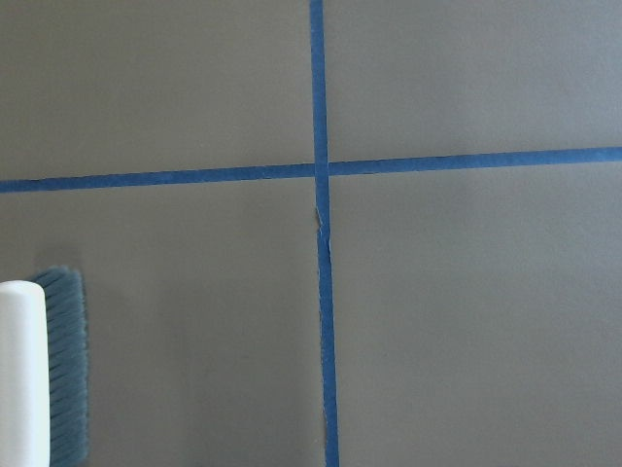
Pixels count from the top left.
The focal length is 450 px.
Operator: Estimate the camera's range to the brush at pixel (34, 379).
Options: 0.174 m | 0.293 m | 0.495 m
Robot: 0.293 m
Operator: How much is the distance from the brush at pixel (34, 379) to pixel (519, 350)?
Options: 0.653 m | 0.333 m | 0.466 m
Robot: 0.333 m
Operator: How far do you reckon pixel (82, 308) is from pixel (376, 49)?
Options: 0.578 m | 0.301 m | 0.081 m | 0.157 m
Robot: 0.301 m
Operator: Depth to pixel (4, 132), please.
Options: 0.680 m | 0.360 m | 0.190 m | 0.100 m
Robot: 0.360 m
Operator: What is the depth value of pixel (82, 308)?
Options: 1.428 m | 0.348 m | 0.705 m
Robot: 0.348 m
